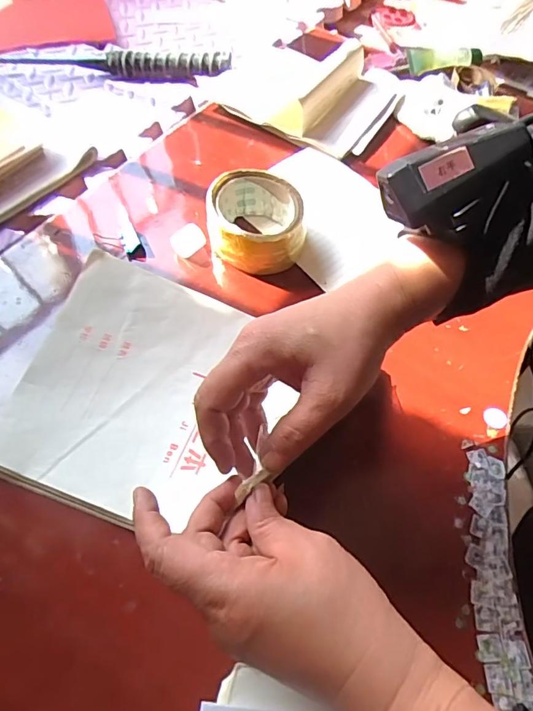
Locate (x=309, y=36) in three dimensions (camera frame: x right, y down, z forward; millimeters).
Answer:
(63, -471, 709)

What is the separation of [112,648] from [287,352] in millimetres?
222

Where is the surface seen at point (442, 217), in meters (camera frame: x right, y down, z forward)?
(0.088, -0.069, 0.240)

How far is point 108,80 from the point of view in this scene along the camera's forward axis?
635mm

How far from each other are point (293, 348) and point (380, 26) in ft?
2.564

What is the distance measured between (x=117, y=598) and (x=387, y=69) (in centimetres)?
68.5

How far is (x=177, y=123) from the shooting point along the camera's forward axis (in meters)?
0.595

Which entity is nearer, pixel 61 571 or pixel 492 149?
pixel 492 149

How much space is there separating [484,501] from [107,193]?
0.466 meters

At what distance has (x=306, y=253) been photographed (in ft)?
1.579

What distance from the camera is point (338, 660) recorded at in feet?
0.636

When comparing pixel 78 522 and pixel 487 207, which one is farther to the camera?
pixel 78 522

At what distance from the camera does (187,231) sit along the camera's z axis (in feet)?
1.553

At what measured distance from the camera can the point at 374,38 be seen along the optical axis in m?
0.818

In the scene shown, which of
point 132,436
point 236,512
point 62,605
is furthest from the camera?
point 132,436

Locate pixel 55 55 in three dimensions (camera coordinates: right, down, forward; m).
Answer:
(-0.297, -0.422, 0.677)

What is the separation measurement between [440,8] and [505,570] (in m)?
0.924

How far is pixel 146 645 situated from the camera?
0.303 meters

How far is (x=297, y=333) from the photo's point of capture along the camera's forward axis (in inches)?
9.98

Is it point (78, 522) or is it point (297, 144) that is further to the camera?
point (297, 144)

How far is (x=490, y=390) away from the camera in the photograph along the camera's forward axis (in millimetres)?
403

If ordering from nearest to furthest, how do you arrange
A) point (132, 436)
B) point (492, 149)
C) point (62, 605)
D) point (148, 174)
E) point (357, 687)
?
1. point (357, 687)
2. point (492, 149)
3. point (62, 605)
4. point (132, 436)
5. point (148, 174)

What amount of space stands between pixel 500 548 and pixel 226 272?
1.075 feet
